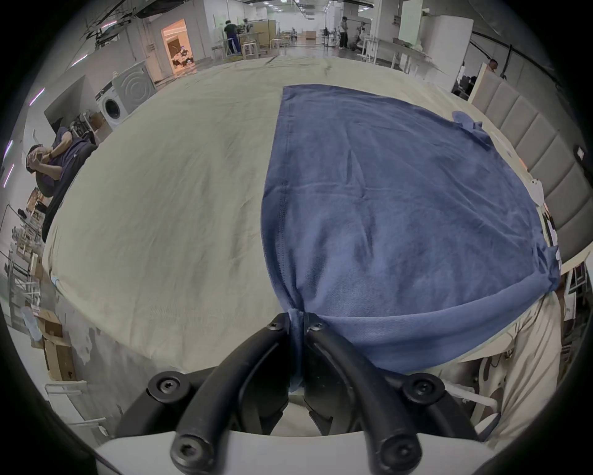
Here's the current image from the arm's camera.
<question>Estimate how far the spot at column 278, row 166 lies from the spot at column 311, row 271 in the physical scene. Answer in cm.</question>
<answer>Just about 11.3 cm.</answer>
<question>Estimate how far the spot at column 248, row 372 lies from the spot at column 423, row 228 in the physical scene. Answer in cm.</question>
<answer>Just about 18.1 cm.</answer>
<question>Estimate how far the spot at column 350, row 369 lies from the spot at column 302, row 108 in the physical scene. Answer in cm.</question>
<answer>Just about 31.3 cm.</answer>
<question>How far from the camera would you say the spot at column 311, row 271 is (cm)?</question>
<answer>About 12.8 cm from the camera.</answer>
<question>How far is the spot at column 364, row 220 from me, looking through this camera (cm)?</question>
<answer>Around 14.7 cm.</answer>
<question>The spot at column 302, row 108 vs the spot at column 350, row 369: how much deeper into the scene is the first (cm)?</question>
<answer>My estimate is 17.9 cm.</answer>
